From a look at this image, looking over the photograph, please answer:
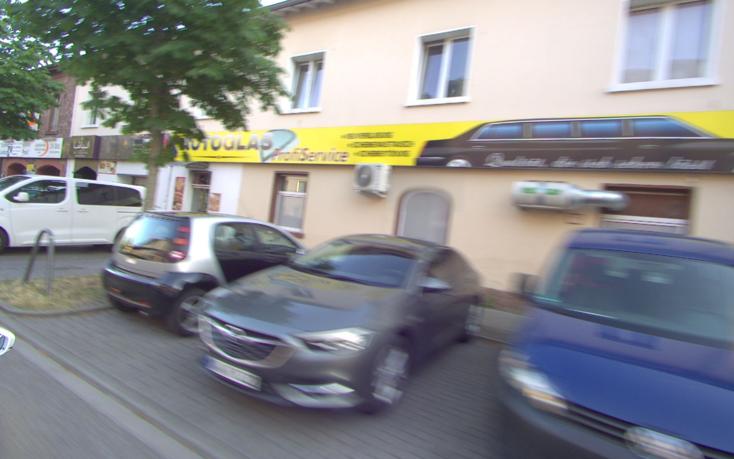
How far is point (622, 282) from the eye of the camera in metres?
4.43

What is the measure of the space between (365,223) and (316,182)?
6.78ft

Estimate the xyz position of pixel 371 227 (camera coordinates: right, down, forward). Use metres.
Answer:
(0.08, -0.32, 9.92)

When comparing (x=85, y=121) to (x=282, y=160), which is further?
(x=85, y=121)

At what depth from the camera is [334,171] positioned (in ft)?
34.9

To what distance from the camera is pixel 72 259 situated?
8911 millimetres

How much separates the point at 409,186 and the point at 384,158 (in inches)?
36.7

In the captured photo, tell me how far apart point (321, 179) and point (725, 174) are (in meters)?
8.65

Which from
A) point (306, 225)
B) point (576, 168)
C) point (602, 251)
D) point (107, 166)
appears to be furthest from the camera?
point (107, 166)

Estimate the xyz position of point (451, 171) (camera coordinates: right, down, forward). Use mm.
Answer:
(1955, -1537, 8884)

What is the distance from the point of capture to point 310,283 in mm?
3650

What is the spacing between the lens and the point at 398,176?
9593 mm

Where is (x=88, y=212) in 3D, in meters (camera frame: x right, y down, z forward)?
(-7.23, -0.69, 9.75)

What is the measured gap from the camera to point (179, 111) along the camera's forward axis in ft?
20.6

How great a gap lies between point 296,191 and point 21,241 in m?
6.64

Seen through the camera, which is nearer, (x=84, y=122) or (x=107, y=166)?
(x=107, y=166)

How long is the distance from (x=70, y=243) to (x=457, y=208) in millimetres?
9574

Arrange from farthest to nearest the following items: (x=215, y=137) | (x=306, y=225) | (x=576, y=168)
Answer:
1. (x=215, y=137)
2. (x=306, y=225)
3. (x=576, y=168)

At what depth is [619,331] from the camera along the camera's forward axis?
249 centimetres

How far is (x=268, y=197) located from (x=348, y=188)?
3.09 meters

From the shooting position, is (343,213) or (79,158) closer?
(343,213)

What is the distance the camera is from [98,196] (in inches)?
396

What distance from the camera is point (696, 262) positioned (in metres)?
2.98
